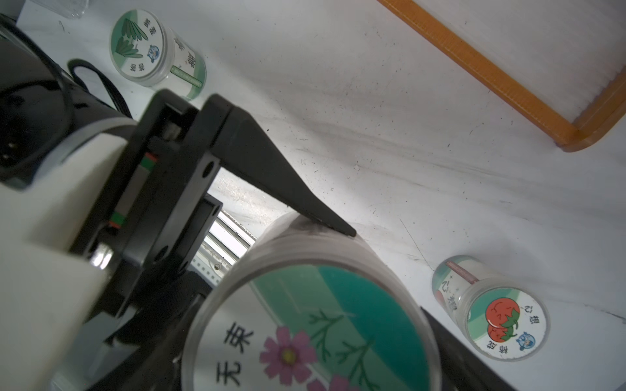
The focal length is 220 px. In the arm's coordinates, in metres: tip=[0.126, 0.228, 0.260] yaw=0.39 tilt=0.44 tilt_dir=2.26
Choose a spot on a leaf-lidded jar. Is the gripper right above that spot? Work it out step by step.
Leaf-lidded jar: at (157, 51)
Spot straight below the gripper: (305, 320)
Offset right in the image ≈ -0.208 m
Offset up in the image ≈ 0.207 m
Image right, in the arm's axes = (cos(yaw), sin(yaw)) = (cos(0.39), sin(0.39)) = (0.925, 0.380)
Image up, in the arm's axes = (-sin(yaw), cos(yaw)) = (-0.380, 0.925)
Move = offset right · image right + offset up · image up = -0.208 · (0.925, 0.380) + 0.207 · (-0.380, 0.925) = (-0.271, 0.112) m
Target = tip + move = (0.126, 0.228) + (-0.271, 0.112) = (-0.145, 0.340) m
Length of the move = √((-0.271)² + 0.112²) = 0.293 m
Lined up (within 0.02 m)? 0.293 ≥ 0.02, so no
